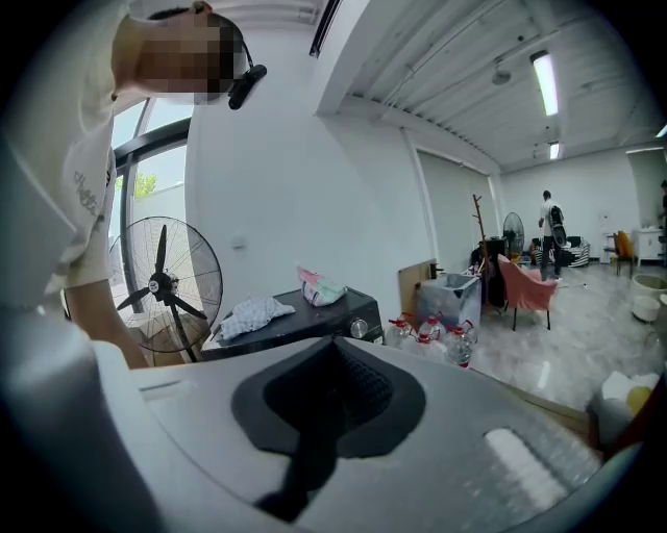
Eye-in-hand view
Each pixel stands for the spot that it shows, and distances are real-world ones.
Pixel 456,275 and pixel 270,264 are 1.85 m apart.
The segment joining pixel 442,346 and pixel 471,247 has a length of 2.58 m.
The range from the camera to pixel 442,346 is 0.80 m.
The distance between the lens and pixel 387,201 is 1.44 m.
